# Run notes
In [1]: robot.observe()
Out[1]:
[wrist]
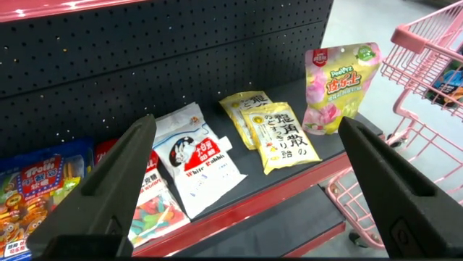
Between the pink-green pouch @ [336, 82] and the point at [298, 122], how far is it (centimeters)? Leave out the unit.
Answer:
12.4
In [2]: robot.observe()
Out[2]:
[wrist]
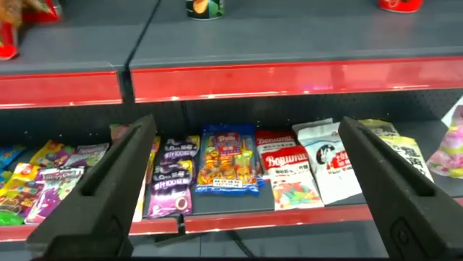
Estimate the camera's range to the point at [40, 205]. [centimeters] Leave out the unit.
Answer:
61.2
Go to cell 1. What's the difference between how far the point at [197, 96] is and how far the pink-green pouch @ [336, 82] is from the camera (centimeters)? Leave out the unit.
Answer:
10.4
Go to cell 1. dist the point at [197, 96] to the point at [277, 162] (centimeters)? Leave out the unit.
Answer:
26.9
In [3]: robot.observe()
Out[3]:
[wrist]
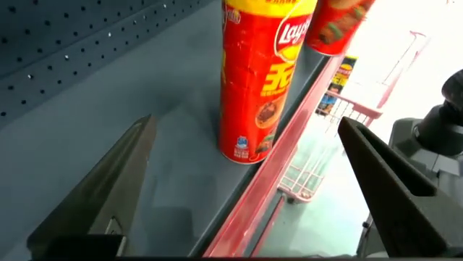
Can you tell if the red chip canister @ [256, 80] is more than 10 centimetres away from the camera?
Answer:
Yes.
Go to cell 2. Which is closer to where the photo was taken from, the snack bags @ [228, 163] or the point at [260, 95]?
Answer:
point at [260, 95]
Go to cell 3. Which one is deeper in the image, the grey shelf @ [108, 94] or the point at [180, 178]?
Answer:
grey shelf @ [108, 94]
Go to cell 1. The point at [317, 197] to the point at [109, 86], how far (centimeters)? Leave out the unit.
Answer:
77.8
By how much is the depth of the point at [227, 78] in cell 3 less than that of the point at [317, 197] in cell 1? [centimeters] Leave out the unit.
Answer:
66.5
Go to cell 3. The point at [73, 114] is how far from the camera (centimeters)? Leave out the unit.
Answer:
31.0
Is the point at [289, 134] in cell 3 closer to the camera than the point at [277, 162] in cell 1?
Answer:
Yes.
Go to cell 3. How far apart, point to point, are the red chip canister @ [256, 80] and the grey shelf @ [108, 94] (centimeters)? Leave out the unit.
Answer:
23.6
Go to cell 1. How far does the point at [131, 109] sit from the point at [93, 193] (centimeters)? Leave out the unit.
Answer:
51.6
